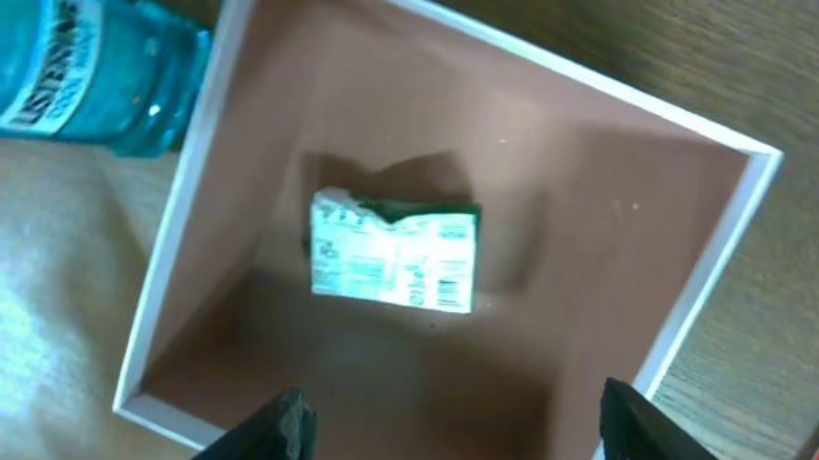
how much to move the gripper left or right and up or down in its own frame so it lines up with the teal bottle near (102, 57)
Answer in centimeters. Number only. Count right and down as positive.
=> [-13.8, -6.6]
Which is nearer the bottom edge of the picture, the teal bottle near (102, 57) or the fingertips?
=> the fingertips
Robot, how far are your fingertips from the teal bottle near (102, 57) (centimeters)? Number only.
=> 19.7
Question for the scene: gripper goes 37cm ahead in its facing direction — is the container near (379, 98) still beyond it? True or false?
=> false
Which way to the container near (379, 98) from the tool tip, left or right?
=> left
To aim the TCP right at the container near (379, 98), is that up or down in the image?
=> up
